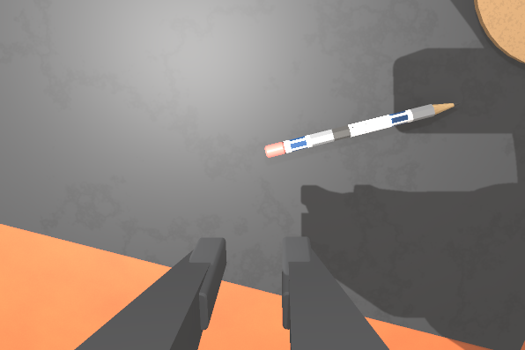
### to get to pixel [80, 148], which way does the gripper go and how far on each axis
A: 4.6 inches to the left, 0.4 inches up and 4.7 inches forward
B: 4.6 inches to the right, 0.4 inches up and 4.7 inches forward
A

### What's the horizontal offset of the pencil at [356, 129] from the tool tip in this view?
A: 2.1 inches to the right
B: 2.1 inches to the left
A

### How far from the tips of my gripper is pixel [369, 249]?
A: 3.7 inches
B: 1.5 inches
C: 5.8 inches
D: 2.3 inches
C

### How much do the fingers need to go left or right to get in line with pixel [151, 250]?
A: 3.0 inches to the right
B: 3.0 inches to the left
B

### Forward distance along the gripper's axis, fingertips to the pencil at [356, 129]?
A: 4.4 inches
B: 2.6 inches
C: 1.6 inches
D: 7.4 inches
A

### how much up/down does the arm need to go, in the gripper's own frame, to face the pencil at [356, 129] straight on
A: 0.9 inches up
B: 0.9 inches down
A

